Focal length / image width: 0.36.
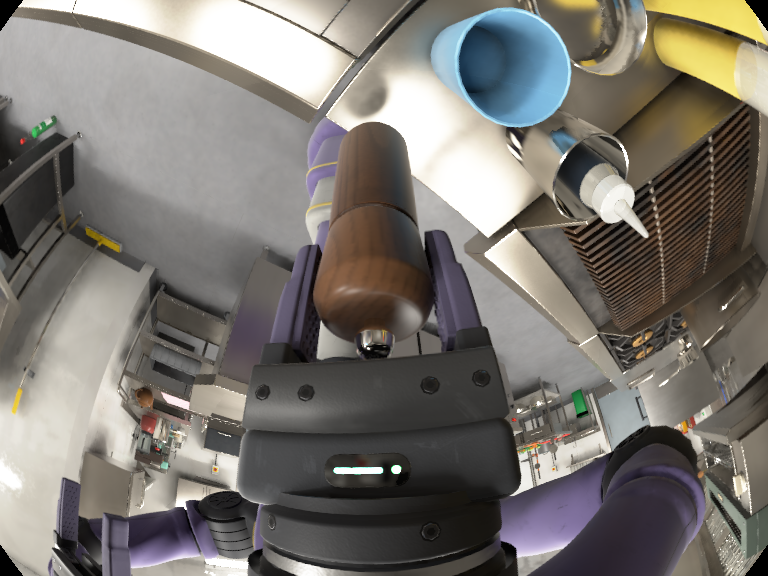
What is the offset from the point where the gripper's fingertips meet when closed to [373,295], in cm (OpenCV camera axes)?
(0.2, 2.0, -3.9)

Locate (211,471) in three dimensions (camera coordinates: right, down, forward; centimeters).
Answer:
(-244.3, 259.9, 280.1)

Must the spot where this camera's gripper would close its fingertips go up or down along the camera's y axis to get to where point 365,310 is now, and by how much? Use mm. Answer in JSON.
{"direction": "down", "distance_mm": 26}

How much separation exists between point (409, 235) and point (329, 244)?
32mm

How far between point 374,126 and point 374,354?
0.164 m

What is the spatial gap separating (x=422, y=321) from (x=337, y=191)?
8.2cm

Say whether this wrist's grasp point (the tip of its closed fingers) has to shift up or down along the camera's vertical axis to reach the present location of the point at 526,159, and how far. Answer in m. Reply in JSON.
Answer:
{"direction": "up", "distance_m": 0.121}

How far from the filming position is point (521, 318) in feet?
7.342

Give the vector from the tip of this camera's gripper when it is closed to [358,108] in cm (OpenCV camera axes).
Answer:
(-2.4, -18.6, 14.1)

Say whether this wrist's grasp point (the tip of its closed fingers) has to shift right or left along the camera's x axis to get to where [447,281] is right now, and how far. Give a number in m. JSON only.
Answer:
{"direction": "right", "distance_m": 0.028}

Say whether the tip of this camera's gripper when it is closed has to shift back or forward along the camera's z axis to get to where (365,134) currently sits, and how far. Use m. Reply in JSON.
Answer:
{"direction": "forward", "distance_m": 0.040}

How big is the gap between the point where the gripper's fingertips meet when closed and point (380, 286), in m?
0.044

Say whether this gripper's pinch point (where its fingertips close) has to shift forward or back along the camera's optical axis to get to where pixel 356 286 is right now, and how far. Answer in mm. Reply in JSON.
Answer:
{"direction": "back", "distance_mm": 40}

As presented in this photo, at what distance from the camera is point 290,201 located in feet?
4.370

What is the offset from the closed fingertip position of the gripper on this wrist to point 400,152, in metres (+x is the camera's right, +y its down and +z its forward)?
(0.016, -0.069, 0.035)

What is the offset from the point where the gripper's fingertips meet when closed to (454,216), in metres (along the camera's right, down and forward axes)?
(0.388, -0.371, 1.317)

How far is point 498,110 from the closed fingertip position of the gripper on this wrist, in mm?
194

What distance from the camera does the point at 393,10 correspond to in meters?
0.180

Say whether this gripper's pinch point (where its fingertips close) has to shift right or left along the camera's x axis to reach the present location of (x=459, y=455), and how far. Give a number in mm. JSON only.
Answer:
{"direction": "right", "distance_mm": 21}

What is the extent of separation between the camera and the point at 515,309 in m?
2.128
